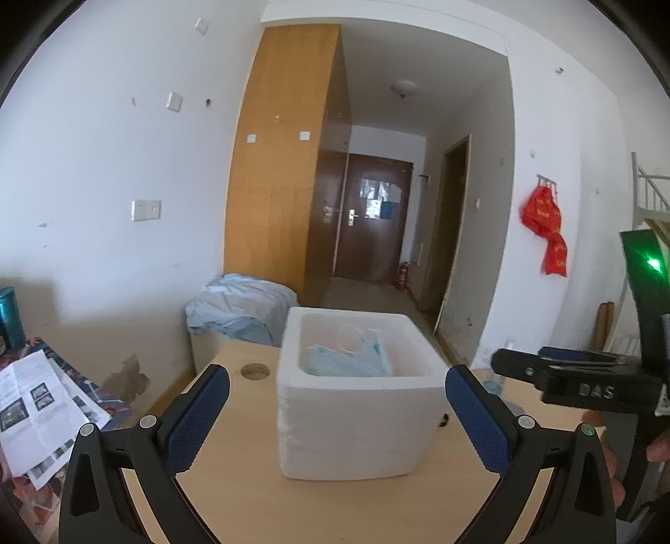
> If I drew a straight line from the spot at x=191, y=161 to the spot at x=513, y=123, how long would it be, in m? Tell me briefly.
About 1.99 m, straight-line.
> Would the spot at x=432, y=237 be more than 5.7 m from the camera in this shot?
No
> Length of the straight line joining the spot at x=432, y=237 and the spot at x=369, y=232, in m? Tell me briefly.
roughly 1.23 m
